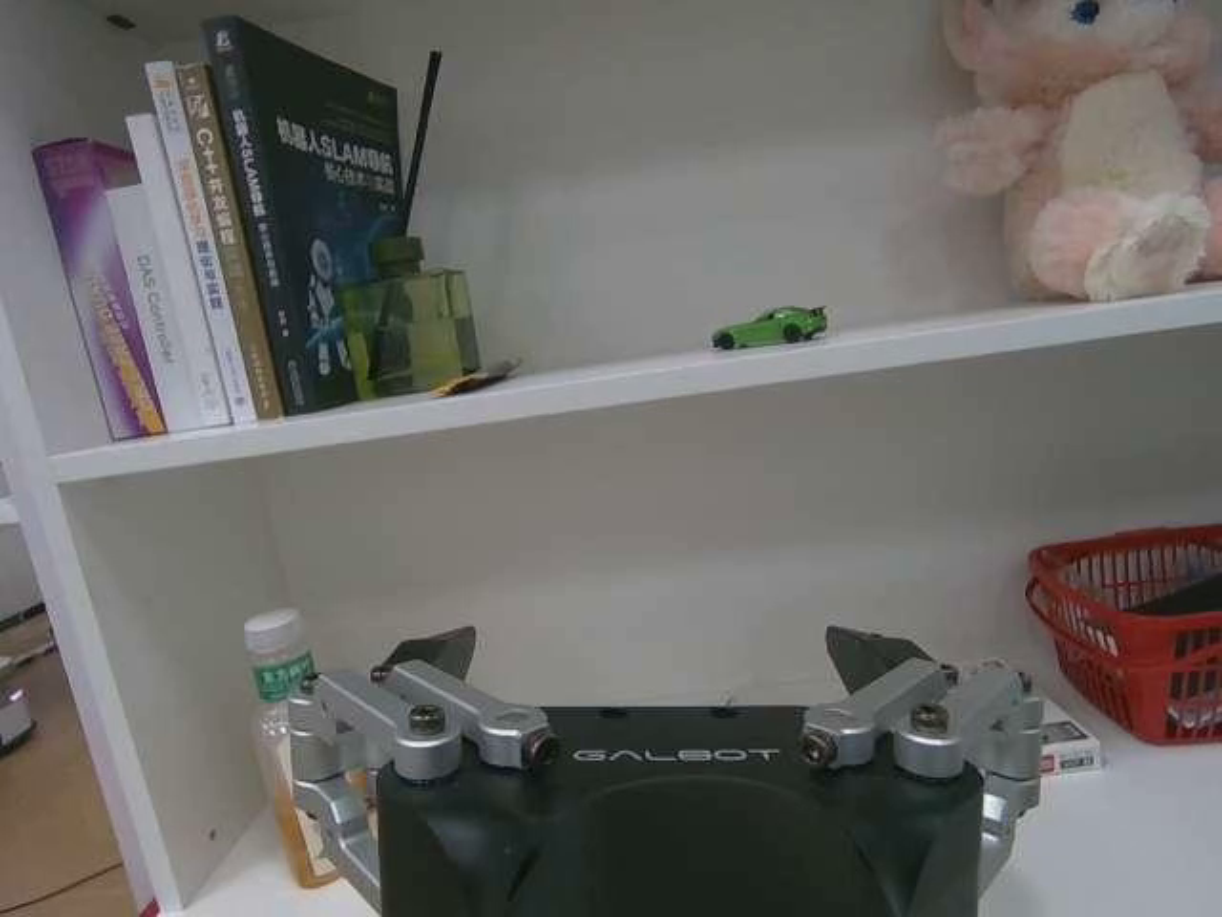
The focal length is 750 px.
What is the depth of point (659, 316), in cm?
68.5
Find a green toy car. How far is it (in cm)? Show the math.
Position in the image: (783, 325)
Opposite edges: (717, 333), (828, 321)
Size in the image = sqrt((828 - 717)^2 + (333 - 321)^2) = 112 px
Physical size: about 7.7 cm
Depth = focal length * physical size / size in the image = 750 * 7.7 / 112 = 51.6 cm
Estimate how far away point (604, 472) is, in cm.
71.7
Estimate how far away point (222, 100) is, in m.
0.49
